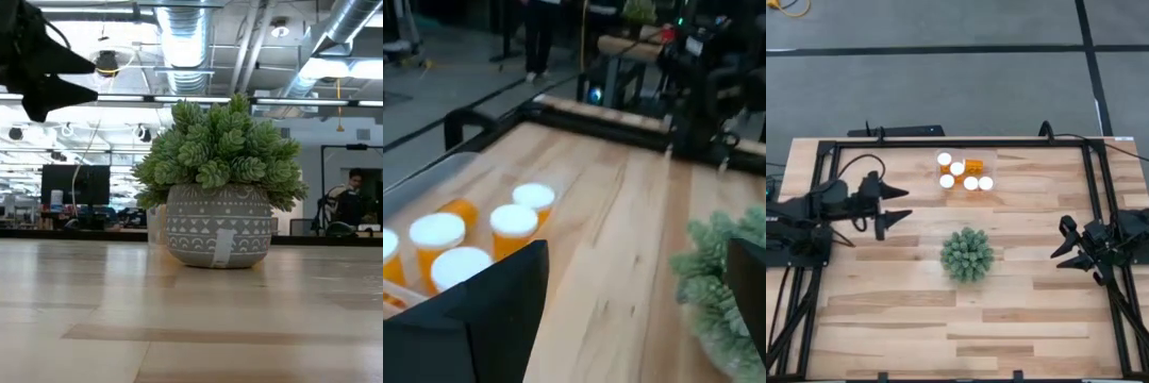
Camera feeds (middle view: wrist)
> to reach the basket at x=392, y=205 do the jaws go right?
nope
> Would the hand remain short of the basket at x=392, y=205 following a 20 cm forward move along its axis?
yep
